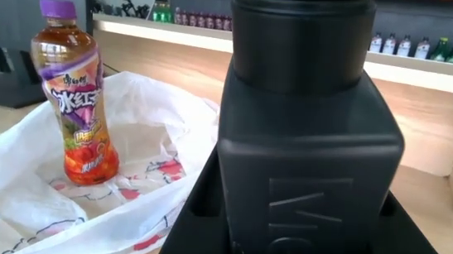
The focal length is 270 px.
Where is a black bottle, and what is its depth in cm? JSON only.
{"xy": [310, 144], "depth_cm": 5.2}
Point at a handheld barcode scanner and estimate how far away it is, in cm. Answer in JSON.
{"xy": [295, 225], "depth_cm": 6.5}
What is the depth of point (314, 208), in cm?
6.1
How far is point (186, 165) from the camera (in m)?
0.429
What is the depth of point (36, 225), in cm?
29.8
